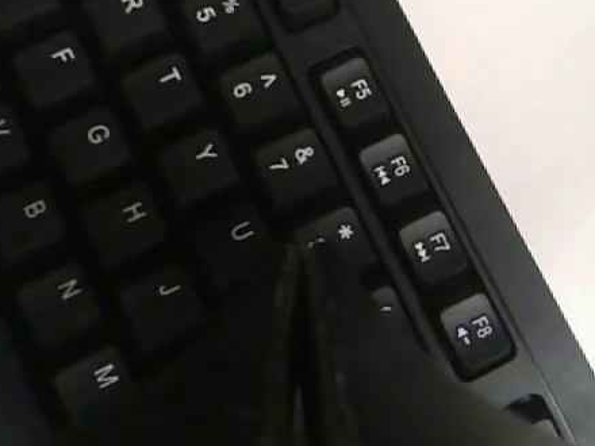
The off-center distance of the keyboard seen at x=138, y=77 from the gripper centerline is 0.035 meters to the left.
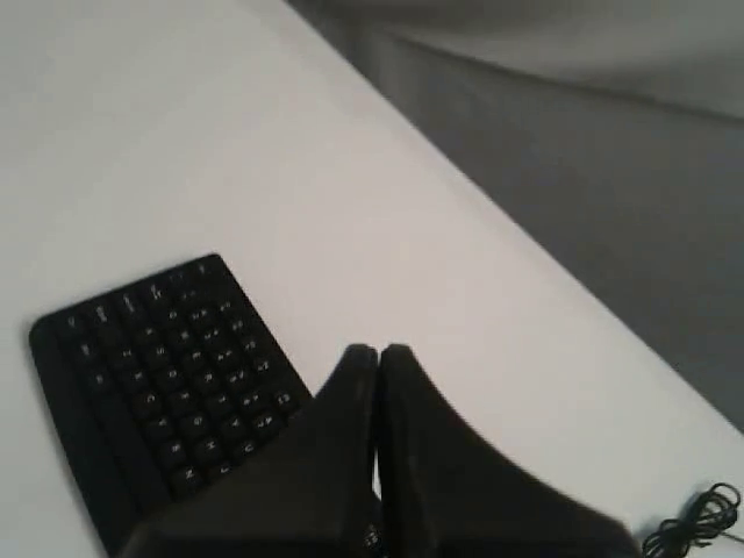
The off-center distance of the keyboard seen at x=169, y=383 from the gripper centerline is 0.134 meters to the left.
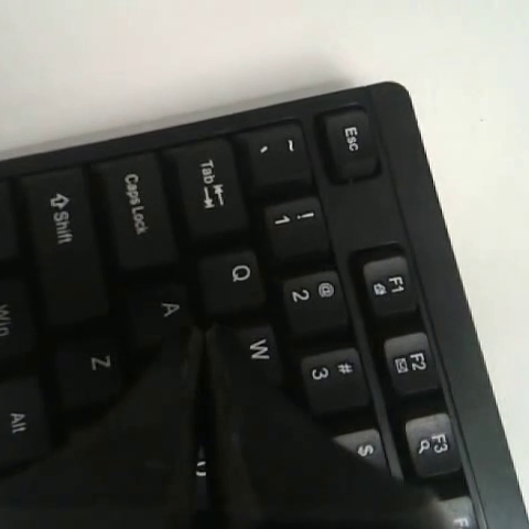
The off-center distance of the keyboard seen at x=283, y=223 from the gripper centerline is 0.021 meters to the right.
